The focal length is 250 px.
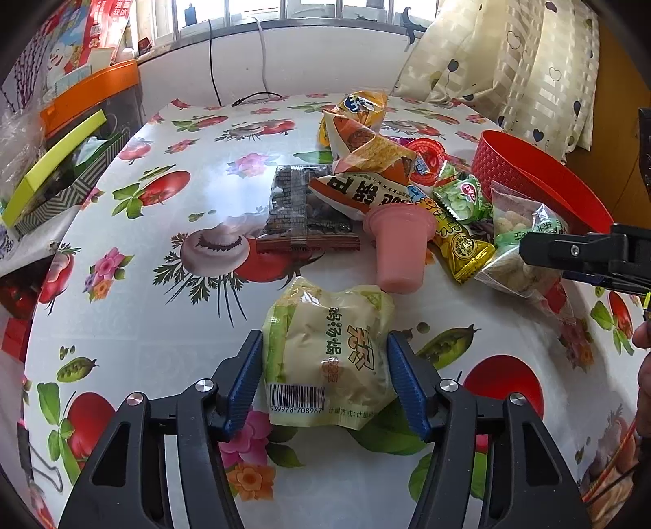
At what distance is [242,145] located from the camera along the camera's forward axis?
11.00 inches

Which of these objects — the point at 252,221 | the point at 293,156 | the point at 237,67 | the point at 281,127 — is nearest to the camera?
the point at 252,221

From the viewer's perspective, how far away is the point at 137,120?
1.454 feet

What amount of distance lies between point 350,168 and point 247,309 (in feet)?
0.332

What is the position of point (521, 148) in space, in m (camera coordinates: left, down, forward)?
(-0.296, -0.186, 0.250)

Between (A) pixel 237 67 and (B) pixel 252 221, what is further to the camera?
(A) pixel 237 67

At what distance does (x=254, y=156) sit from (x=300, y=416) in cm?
26.3

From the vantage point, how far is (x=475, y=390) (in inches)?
4.17

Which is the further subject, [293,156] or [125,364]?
[293,156]

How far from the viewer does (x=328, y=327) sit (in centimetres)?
10.5

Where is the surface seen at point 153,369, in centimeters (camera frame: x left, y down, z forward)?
(9.7, 5.4, 11.0)

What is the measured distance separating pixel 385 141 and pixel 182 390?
7.24 inches

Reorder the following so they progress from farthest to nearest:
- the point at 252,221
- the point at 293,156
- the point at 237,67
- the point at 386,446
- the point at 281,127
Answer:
the point at 237,67, the point at 281,127, the point at 293,156, the point at 252,221, the point at 386,446

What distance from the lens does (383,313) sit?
11.8 cm

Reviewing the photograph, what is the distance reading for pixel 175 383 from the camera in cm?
10.7

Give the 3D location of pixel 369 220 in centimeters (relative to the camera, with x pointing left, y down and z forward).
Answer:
(-2.7, -3.1, 14.4)

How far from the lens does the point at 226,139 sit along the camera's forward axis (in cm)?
30.1

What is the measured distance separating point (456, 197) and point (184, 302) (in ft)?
0.640

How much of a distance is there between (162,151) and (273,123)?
0.183m

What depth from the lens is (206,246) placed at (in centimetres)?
16.7

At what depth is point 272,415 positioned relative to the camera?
0.309 feet

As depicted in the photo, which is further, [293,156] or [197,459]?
[293,156]

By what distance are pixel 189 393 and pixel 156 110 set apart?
2.482 ft
